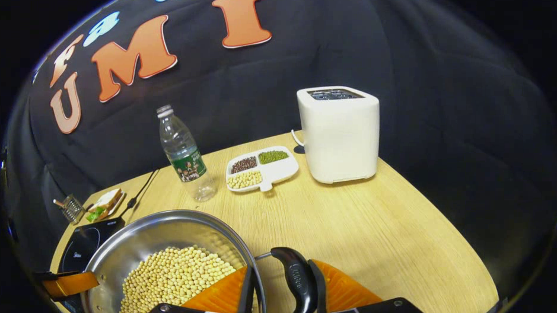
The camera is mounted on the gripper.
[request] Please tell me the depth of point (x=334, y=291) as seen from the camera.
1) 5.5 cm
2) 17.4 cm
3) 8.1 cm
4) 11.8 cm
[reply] 3
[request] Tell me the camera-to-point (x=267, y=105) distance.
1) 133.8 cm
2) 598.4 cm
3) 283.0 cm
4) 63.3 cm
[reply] 4
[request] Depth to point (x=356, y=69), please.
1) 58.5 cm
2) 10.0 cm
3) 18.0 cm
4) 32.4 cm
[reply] 1
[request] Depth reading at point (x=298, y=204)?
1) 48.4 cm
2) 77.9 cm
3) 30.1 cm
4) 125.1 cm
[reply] 3
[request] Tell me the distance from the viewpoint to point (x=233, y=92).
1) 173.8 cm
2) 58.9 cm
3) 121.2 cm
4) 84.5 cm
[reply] 2
